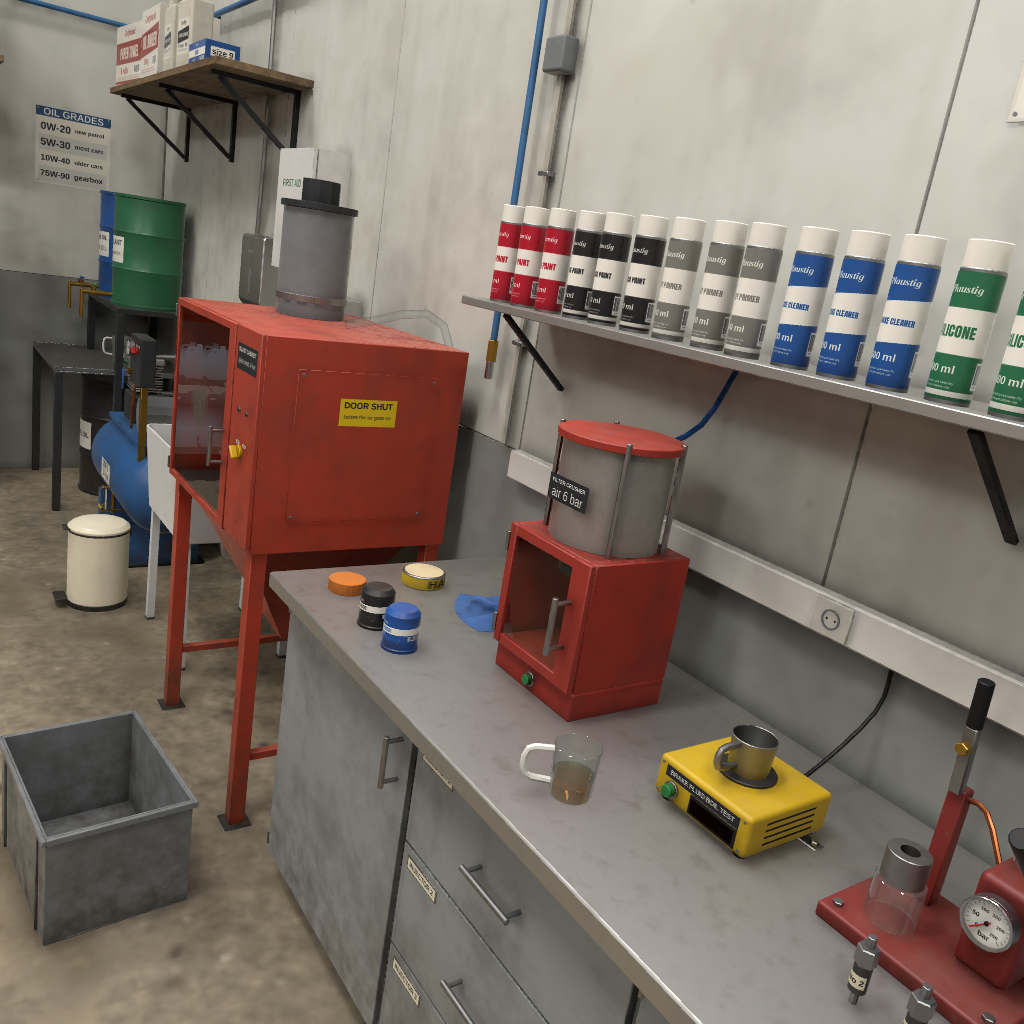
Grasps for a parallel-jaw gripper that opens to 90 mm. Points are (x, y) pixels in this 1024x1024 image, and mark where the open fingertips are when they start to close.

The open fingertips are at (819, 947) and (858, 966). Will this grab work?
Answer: No

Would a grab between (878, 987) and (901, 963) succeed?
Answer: No

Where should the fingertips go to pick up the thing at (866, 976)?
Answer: [[846, 948], [885, 968]]

